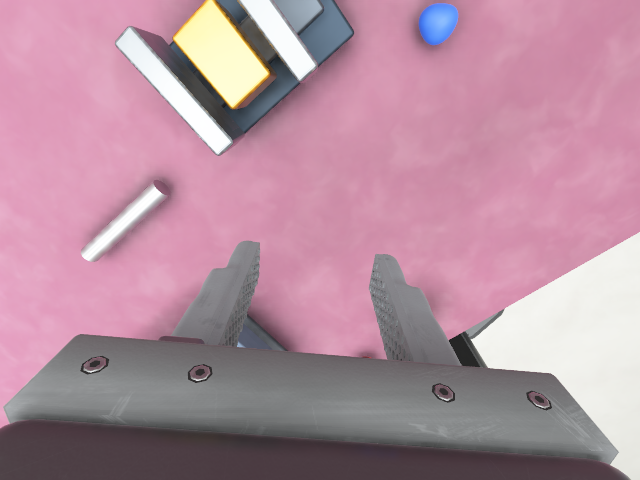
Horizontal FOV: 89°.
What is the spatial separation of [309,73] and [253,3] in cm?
5.2

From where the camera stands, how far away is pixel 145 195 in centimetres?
32.6

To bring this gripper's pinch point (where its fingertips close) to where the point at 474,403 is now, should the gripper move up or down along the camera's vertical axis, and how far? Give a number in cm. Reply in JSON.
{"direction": "down", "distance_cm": 2.1}

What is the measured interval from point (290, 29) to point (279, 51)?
1.5 centimetres

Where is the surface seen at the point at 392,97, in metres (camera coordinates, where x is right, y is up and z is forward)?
(0.068, 0.134, 0.309)

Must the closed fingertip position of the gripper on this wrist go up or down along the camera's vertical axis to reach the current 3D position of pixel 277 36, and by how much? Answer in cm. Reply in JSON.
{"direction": "up", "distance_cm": 14.5}

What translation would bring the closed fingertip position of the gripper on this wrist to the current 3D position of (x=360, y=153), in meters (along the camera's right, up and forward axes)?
(0.043, 0.100, 0.167)

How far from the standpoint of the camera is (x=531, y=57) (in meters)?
0.297

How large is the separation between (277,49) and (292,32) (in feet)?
0.046

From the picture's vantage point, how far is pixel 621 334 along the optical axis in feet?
4.994

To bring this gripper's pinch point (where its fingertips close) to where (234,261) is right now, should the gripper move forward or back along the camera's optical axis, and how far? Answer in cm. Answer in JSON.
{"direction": "back", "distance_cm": 2.6}

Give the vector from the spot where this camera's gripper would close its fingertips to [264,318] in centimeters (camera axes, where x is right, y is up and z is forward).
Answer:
(-6.8, -8.6, 25.0)

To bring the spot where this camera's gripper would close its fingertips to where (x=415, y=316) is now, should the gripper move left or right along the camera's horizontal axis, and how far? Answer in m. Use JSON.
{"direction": "right", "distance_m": 0.035}

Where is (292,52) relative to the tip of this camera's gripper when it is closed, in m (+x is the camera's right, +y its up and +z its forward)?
(-0.016, 0.136, 0.053)

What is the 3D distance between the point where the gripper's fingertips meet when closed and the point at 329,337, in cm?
28.8

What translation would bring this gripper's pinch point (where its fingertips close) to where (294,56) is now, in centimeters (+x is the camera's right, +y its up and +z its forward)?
(-1.5, 13.4, 5.4)

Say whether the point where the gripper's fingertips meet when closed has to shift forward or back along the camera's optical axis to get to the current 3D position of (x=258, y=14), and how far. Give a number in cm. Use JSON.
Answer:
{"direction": "forward", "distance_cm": 4.4}

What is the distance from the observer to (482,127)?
321mm

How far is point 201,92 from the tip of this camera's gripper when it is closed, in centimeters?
17.4

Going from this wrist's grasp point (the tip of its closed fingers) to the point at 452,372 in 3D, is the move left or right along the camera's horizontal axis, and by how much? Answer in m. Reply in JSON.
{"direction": "right", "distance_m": 0.032}
